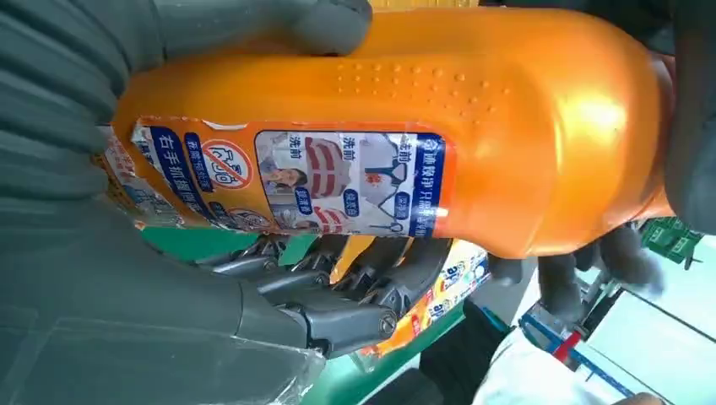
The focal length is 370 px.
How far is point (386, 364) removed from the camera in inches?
29.45

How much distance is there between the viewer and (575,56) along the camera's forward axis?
89 millimetres

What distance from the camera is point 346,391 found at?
2.262ft

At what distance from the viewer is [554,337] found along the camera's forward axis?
270.7cm
